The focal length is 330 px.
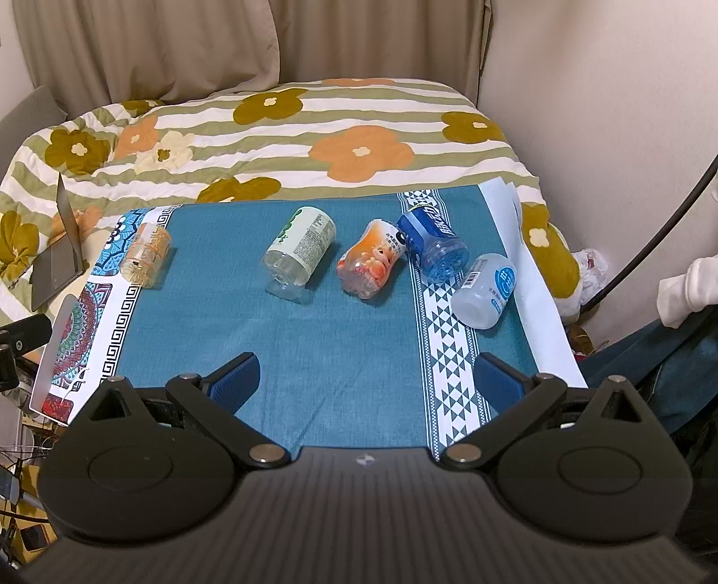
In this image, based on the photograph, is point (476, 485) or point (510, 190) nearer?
point (476, 485)

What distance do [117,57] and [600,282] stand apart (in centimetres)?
207.6

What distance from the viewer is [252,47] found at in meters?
1.08

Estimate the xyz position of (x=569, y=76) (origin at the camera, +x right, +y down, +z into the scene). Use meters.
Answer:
(0.600, -0.593, 0.702)

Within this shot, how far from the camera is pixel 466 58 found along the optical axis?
1209mm

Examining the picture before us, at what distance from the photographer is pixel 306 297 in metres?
0.41

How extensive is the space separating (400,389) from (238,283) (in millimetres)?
248

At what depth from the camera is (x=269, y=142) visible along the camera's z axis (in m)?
0.94

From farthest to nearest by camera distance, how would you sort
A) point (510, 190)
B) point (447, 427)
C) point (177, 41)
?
point (177, 41)
point (510, 190)
point (447, 427)

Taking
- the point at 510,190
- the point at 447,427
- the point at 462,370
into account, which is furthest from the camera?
the point at 510,190

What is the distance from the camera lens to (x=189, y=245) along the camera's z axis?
463mm

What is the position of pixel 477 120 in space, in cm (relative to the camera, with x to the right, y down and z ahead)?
(39.1, -55.0, 101.0)

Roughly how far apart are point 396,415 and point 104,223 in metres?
0.98

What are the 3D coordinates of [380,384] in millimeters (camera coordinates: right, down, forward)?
(18, 112, 348)

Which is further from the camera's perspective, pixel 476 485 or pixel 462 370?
pixel 462 370

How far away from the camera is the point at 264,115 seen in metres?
1.02

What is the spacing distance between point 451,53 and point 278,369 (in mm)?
1515

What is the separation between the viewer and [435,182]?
0.80 meters

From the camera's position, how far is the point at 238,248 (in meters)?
0.46

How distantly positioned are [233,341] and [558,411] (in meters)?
0.37

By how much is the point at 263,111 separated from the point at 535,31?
987mm

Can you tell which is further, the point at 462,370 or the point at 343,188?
the point at 343,188

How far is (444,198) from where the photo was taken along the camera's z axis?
0.53 meters
